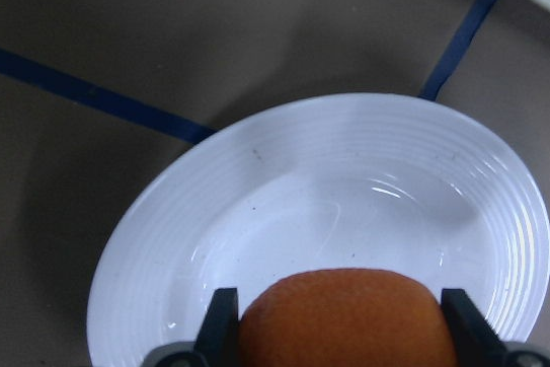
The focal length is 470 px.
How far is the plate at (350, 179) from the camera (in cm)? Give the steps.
True size ≈ 19.3 cm
Edge pixels: (104, 250), (543, 205)
Size in pixels = √((543 - 104)² + (250 - 205)²) = 441 px
Distance from the camera = focal length · true size / size in pixels = 470 · 19.3 / 441 = 20.6 cm
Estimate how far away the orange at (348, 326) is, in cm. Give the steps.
True size ≈ 6.2 cm
Edge pixels: (240, 326), (447, 326)
Size in pixels = 447 - 240 = 207 px
Distance from the camera = focal length · true size / size in pixels = 470 · 6.2 / 207 = 14.1 cm
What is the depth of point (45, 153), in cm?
19.7
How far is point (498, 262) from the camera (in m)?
0.233
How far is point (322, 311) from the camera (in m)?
0.147
